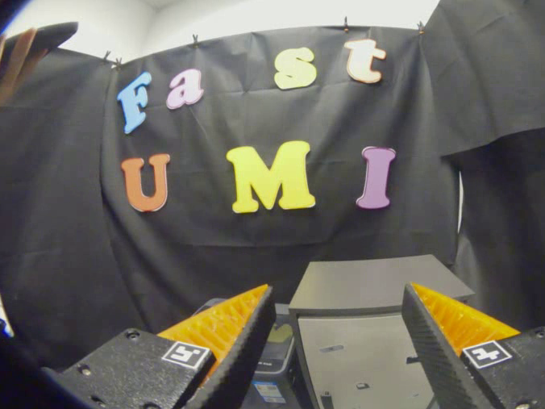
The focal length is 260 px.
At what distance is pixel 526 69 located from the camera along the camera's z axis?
277 millimetres

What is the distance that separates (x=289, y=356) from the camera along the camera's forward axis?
605mm

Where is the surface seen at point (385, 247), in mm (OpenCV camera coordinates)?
(486, 224, 1050)

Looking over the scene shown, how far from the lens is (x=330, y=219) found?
1074 millimetres

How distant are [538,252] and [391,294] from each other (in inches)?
18.72

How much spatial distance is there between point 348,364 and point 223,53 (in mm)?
1468

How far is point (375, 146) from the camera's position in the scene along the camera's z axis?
0.996m

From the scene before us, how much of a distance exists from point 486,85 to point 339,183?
715mm

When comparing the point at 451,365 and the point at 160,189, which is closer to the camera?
the point at 451,365

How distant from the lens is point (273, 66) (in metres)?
1.041

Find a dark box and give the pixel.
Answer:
(278, 386)

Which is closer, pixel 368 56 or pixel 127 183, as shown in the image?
pixel 368 56

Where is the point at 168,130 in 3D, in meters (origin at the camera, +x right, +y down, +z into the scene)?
(-0.535, -0.395, 1.165)

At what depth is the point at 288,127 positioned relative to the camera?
105.8 centimetres

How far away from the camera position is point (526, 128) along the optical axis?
1.126ft

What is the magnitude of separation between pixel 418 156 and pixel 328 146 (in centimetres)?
39.0

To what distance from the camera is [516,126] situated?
37.8cm

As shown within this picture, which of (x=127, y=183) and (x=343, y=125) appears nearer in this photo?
(x=343, y=125)
